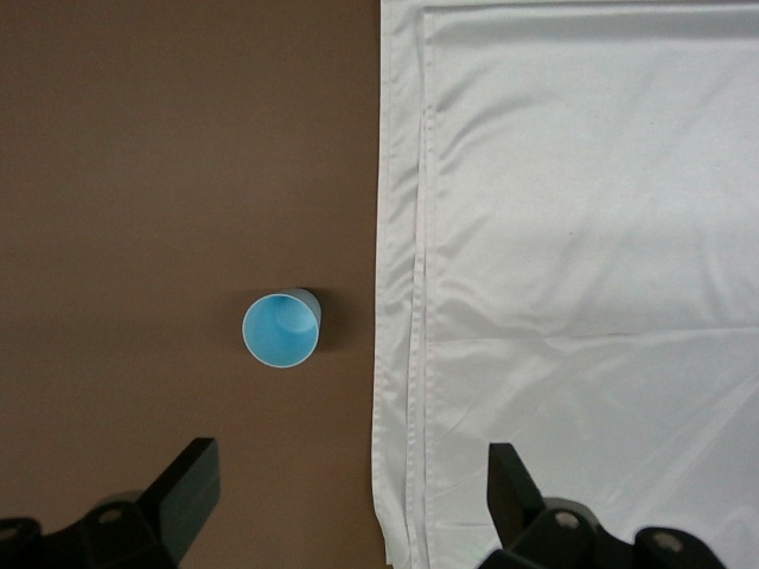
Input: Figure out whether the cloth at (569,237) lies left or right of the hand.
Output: right
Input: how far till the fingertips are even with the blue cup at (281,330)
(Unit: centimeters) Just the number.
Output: 37
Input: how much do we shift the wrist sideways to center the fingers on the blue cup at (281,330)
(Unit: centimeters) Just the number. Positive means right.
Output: -11
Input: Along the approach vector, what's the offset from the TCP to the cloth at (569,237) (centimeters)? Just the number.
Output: 36
